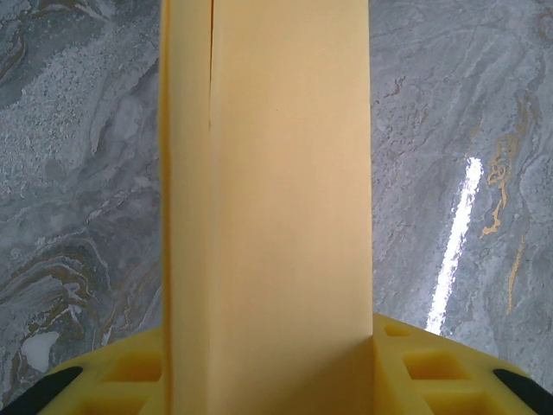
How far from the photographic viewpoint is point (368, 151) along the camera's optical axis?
0.254ft

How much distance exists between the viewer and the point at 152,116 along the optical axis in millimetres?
189

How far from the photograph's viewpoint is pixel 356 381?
0.232 feet

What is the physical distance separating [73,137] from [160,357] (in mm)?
167

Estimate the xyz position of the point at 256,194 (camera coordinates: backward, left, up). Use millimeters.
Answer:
(-72, 5, 3)

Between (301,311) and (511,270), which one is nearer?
(301,311)

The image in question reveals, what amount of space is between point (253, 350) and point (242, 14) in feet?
0.235

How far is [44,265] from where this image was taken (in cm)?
18.4

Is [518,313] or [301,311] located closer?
[301,311]

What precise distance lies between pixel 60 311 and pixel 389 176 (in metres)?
0.190

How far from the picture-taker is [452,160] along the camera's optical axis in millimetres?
179

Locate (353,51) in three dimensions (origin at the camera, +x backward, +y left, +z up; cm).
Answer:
(-7.8, -1.7, 3.6)

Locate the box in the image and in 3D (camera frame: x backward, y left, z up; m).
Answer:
(276,190), at (-0.073, 0.001, 0.004)

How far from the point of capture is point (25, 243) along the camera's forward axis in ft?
0.608

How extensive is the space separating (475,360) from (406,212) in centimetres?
11.9

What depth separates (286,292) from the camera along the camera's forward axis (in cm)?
7.2

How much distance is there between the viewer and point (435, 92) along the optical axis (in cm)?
18.2

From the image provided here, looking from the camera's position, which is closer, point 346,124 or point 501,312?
point 346,124
